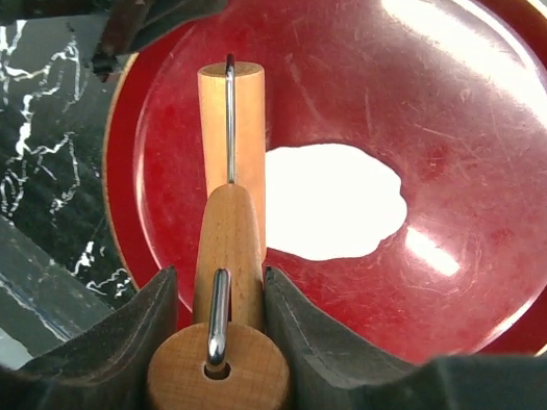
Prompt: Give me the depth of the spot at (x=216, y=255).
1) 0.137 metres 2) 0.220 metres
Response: 1

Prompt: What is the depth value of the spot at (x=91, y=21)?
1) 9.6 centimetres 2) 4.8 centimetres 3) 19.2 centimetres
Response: 3

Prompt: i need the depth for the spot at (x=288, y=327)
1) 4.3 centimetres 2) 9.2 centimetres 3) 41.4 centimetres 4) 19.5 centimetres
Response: 2

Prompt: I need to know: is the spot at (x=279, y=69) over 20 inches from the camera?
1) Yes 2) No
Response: 2

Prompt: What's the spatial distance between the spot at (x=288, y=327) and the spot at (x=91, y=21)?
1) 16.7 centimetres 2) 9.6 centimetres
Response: 1

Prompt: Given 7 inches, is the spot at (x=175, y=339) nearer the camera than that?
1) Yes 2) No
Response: 1

